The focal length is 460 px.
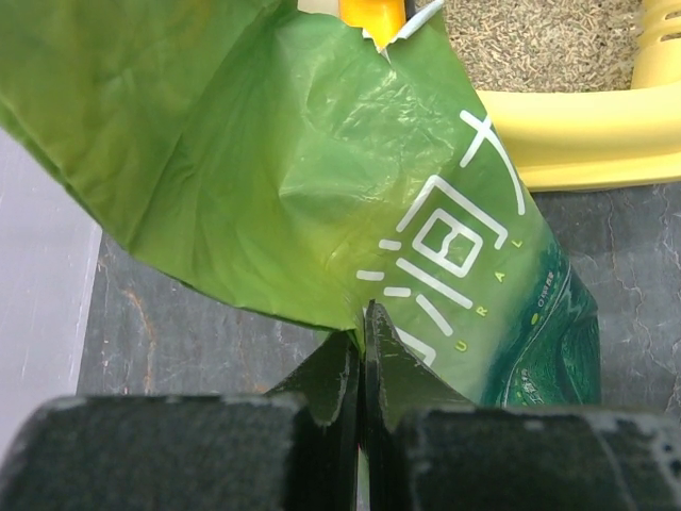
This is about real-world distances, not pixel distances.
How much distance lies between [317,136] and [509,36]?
0.28 meters

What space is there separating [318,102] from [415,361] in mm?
87

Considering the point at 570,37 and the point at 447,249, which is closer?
the point at 447,249

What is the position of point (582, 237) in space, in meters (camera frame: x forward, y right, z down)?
(0.302, 0.166, -0.012)

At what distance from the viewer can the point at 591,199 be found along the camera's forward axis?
0.995 ft

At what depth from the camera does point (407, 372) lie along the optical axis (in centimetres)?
9.0

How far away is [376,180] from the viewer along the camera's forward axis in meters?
0.14

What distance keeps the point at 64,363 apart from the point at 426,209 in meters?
0.55

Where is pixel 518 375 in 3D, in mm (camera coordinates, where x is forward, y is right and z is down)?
(173, 69, 46)

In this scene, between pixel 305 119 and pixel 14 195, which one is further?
pixel 14 195

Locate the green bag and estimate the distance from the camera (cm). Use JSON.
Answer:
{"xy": [285, 181], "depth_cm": 13.9}

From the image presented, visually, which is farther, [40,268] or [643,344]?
[40,268]

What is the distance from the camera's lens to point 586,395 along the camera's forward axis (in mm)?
213

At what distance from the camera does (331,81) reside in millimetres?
144

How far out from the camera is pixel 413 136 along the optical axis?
14.3cm

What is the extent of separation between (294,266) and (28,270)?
0.50 meters

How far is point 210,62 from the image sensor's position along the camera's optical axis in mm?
130

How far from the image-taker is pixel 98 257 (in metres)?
0.57
